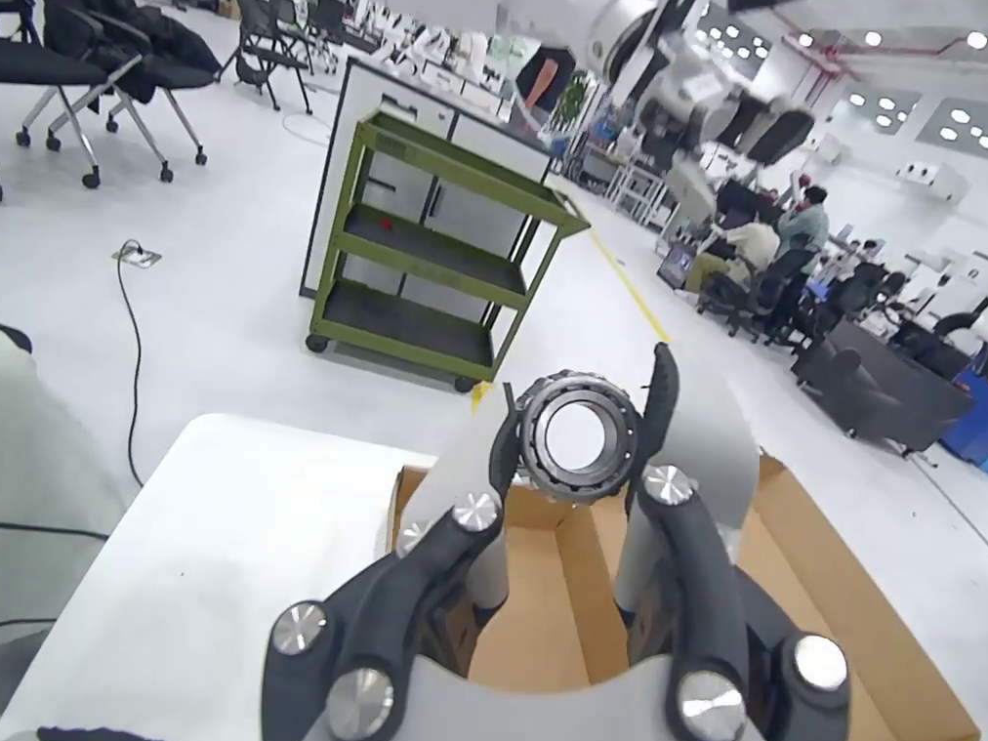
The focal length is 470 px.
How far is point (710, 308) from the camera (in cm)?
395.8
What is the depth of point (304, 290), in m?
1.79
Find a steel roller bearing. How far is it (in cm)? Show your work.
Location: (596, 480)
Edge pixels: (568, 501), (583, 373)
Apparent size = sqrt((583 - 568)**2 + (501 - 373)**2) = 129 px
Physical size ~ 3.3 cm
Depth = focal length * physical size / apparent size = 470 * 3.3 / 129 = 12.0 cm
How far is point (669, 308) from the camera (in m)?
3.56
